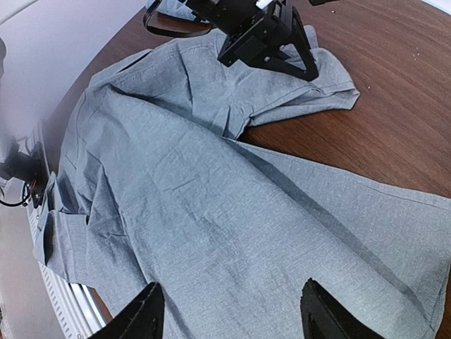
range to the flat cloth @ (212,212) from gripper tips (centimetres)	15.9
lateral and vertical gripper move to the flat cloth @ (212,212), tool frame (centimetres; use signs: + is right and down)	[-2.0, 5.7]
